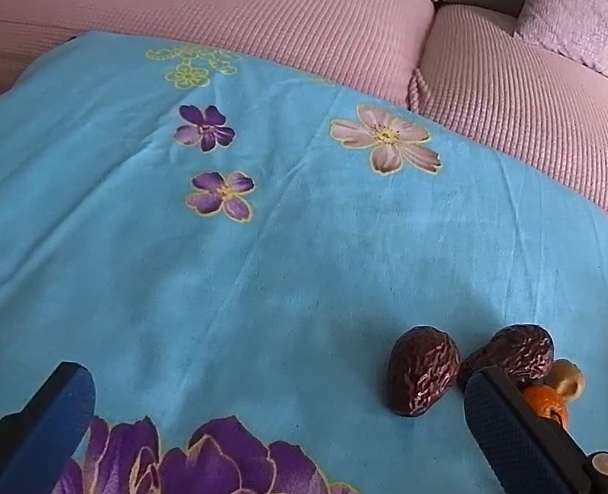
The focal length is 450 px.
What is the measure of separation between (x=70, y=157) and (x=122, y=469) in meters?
0.190

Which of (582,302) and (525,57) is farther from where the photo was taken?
(525,57)

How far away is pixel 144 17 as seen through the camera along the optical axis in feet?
1.415

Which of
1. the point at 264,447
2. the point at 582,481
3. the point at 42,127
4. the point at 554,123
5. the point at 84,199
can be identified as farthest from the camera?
the point at 554,123

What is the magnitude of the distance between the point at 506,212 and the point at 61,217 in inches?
11.79

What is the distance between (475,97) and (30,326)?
46.0cm

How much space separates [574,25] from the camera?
565 mm

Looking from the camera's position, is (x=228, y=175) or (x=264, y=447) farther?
(x=228, y=175)

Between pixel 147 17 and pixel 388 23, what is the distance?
310 millimetres

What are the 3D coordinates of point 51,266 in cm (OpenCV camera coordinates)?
(-12.9, 1.1, 20.3)

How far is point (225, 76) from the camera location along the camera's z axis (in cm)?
33.5

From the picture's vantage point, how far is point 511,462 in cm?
8.4

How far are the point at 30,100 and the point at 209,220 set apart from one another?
180 mm

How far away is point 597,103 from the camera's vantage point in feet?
1.644

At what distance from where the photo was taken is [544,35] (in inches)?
23.23

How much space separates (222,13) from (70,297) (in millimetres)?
377

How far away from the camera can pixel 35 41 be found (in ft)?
1.459

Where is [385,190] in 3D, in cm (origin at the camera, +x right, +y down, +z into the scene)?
(5.5, -3.8, 29.5)

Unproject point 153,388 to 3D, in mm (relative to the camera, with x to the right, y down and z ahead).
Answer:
(-65, 63, 182)

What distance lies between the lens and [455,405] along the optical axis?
0.693 ft

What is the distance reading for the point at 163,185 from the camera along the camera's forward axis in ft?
0.834

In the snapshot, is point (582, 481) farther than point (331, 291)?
No

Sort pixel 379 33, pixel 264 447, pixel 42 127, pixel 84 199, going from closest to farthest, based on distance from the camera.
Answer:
pixel 264 447 < pixel 84 199 < pixel 42 127 < pixel 379 33
